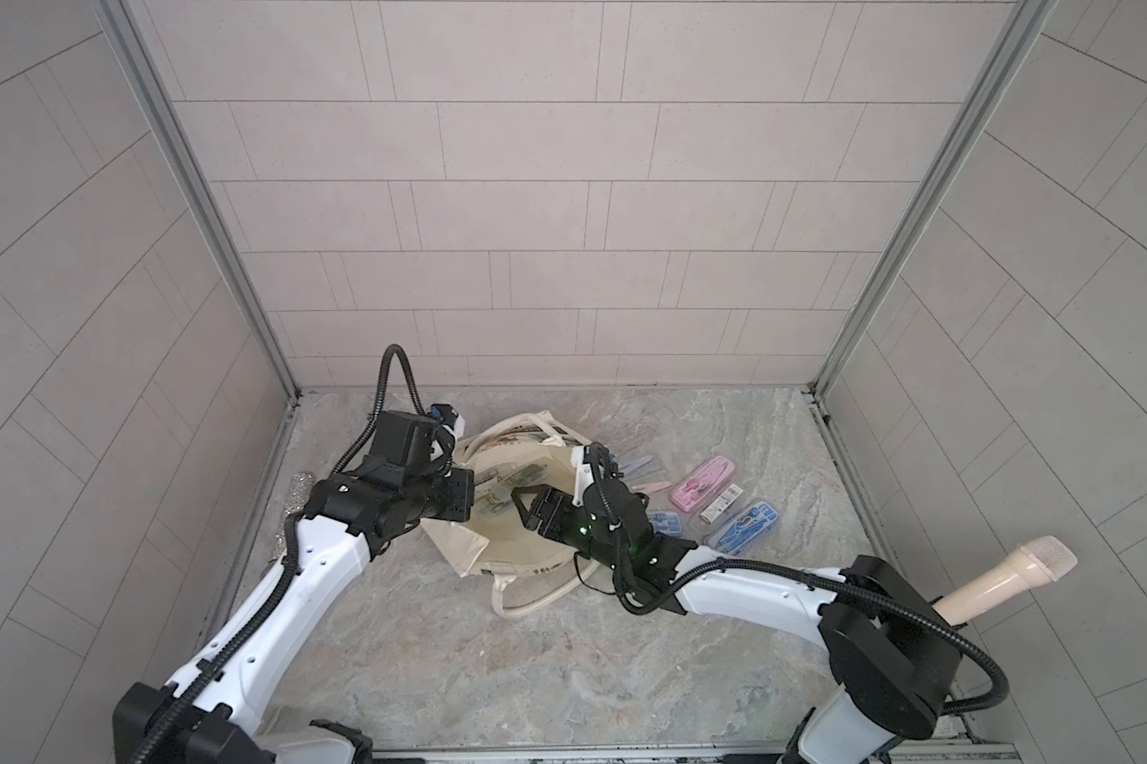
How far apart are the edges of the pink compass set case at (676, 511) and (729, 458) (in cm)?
16.0
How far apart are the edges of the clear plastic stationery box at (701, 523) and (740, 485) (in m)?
0.110
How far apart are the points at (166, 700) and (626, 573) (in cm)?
45.4
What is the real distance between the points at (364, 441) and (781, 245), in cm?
81.3
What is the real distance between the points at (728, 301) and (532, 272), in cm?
38.9
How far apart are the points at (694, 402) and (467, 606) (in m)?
0.638
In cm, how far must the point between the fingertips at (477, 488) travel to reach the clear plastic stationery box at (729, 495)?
49.1
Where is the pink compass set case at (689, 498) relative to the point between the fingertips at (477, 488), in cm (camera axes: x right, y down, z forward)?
36.6, 4.1, 23.2
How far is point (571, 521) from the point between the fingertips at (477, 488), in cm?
14.8
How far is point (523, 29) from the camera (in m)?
0.746
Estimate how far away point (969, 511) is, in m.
0.835
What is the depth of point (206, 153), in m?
0.870
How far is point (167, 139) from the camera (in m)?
0.821
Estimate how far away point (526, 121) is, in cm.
84.0
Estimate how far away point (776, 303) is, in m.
1.087
